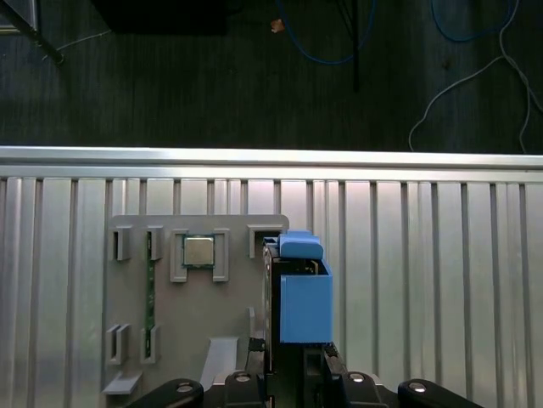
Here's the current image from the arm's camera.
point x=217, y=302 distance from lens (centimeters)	38.4
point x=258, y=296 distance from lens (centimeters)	38.8
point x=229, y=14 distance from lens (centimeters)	122.9
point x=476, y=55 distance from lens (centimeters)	131.2
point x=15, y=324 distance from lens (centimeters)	37.3
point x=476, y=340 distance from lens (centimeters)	41.2
